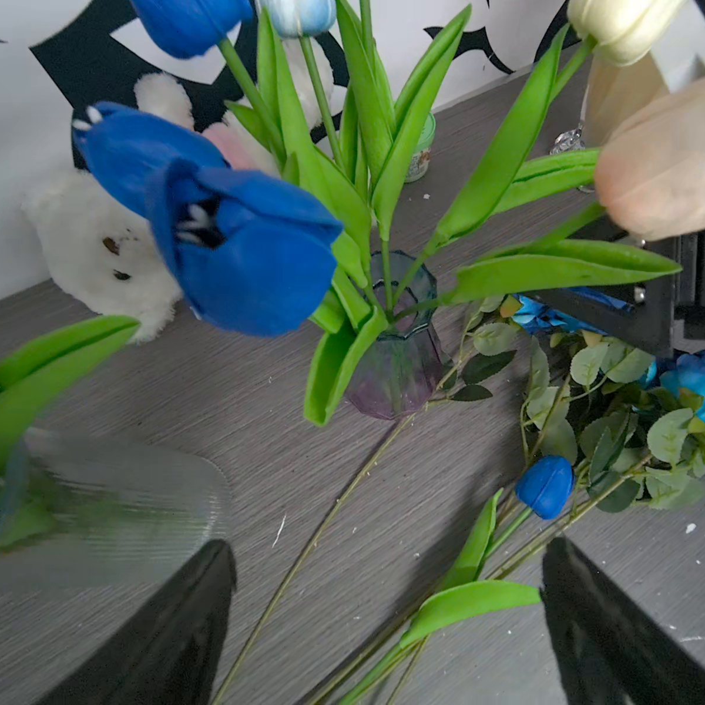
A gripper sweeps horizontally across the image from the right edge to the left edge. Which does it pass first, the plush toy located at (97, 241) or the leaf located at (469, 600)?
the leaf
To switch this shot from landscape to portrait, suppose you rotate it a quarter turn to the right, clockwise. Would the plush toy then sit below or above the leaf?
above
